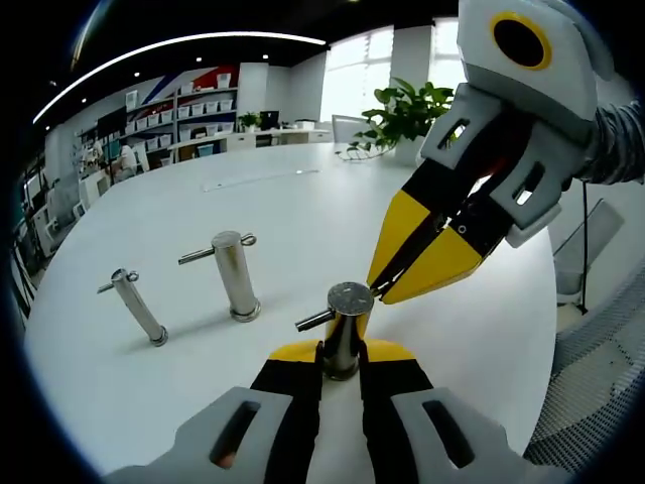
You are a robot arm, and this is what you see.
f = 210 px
Please tell me the depth of point [348, 170] as seen from the camera.
a. 38.3 cm
b. 56.5 cm
Answer: b
how far away is point [397, 189] from the camera in this shot
a. 98.2 cm
b. 45.4 cm
Answer: b
Depth estimate for point [358, 169], please.
a. 95.0 cm
b. 154.7 cm
c. 58.4 cm
Answer: c
Which one is closer up, point [276, 122] or point [221, 312]?
a. point [276, 122]
b. point [221, 312]
Answer: b
Can you tell how far point [165, 347] is from the camera?
a. 6.7 cm
b. 16.6 cm
c. 10.6 cm
Answer: c
